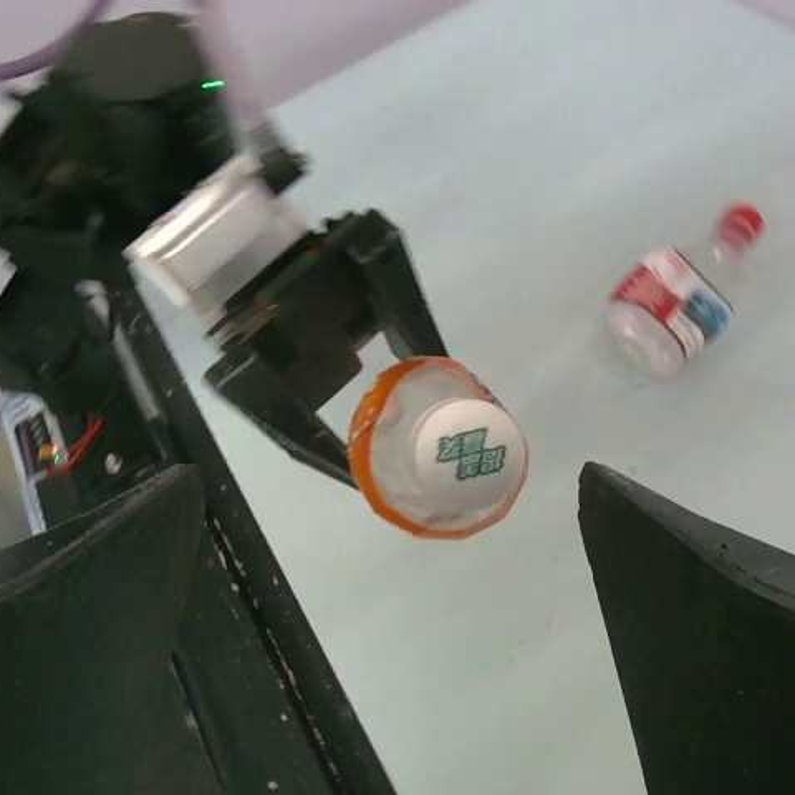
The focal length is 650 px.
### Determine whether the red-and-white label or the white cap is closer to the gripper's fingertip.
the white cap

